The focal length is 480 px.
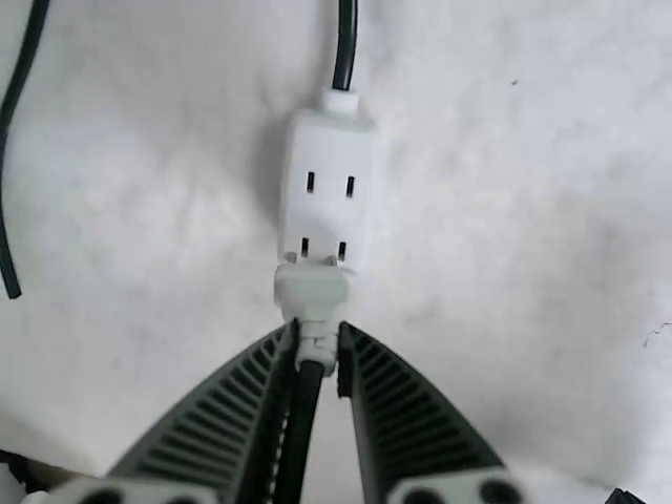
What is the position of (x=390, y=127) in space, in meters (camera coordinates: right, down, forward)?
(0.021, -0.038, 0.152)

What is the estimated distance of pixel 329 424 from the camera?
0.220 meters

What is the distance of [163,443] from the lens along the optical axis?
0.087 metres

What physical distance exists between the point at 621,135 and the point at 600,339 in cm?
8.2

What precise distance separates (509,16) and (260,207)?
0.096m

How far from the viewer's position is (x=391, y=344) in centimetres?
19.5

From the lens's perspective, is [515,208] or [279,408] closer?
[279,408]

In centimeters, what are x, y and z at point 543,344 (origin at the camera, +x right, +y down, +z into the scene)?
(8.6, 3.9, 19.0)

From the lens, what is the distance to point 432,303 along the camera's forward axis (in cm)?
18.3

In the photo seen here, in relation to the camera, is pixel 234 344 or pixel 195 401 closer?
pixel 195 401

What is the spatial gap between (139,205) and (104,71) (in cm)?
4.5

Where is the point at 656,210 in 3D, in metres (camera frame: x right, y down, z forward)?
(0.110, -0.012, 0.158)

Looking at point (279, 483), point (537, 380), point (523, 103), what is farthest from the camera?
point (537, 380)

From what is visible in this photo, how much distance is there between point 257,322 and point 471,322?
3.34 inches

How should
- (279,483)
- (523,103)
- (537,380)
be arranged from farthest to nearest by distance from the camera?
(537,380) > (523,103) > (279,483)

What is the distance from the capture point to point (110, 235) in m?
0.179

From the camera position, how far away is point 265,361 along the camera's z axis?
0.112m

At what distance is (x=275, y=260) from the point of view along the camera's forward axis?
17.9 centimetres

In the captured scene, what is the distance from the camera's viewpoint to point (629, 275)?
0.561ft

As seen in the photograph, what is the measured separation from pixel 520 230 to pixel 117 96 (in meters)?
0.142

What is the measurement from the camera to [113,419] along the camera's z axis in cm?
22.5

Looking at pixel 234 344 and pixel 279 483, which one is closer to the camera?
pixel 279 483

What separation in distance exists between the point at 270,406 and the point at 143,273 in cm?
10.7
